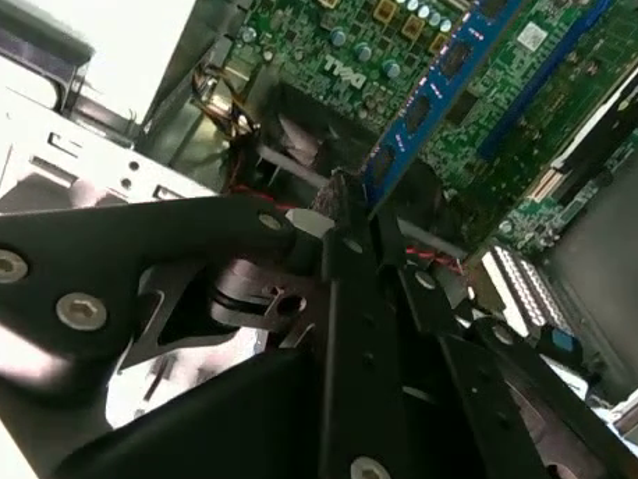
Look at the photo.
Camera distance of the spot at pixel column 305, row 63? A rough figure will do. That's 319 mm.
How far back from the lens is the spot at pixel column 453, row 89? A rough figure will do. About 147 mm.
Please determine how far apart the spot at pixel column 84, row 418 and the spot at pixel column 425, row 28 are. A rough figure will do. Close to 287 mm.
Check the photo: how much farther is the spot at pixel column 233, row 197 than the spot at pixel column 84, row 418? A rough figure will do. It's 43 mm farther away.
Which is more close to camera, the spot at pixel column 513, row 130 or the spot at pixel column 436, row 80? Looks like the spot at pixel column 436, row 80.
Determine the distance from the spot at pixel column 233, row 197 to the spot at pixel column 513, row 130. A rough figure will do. That's roughly 242 mm.
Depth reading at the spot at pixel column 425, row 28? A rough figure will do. That's 307 mm.
